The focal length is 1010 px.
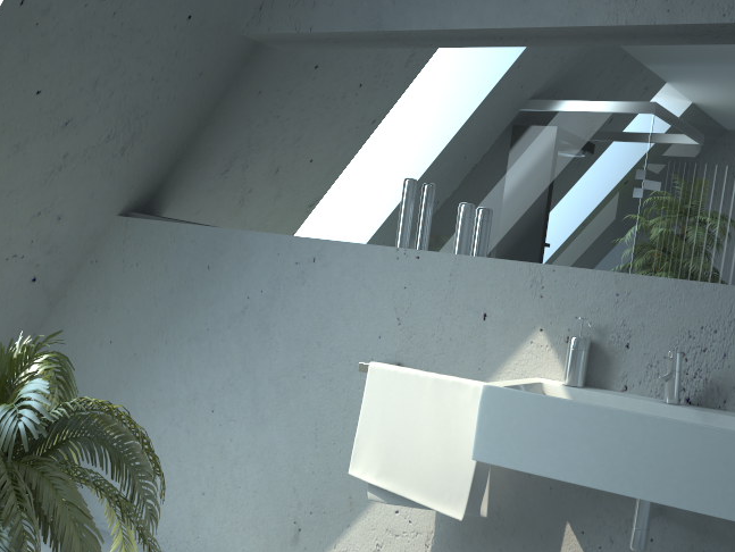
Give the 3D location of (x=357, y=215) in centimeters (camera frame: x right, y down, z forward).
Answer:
(-4, -21, 346)

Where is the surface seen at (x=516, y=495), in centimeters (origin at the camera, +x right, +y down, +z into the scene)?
(44, 66, 299)

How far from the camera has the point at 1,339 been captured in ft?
13.0

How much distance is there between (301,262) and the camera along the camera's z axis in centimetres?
343

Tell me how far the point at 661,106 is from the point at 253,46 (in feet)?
4.93

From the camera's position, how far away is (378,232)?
3.42 meters

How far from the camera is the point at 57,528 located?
247cm

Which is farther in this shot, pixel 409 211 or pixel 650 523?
pixel 409 211

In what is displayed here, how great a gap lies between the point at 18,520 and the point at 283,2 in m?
2.00

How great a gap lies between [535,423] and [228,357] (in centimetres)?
138

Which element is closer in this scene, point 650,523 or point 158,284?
point 650,523

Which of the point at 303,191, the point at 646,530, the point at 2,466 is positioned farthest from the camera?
the point at 303,191

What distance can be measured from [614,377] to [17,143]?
202cm

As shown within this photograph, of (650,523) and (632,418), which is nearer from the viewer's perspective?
(632,418)

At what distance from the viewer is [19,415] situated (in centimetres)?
241

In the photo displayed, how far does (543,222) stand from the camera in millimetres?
3120

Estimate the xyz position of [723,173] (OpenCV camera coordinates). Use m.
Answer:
(0.98, -0.28, 2.86)

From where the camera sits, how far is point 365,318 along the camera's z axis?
130 inches

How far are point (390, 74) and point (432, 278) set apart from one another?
739 mm

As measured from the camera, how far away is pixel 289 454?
135 inches

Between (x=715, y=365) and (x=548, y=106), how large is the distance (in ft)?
3.07

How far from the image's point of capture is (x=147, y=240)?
12.5 ft

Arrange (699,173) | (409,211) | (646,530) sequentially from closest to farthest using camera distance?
(646,530) → (699,173) → (409,211)
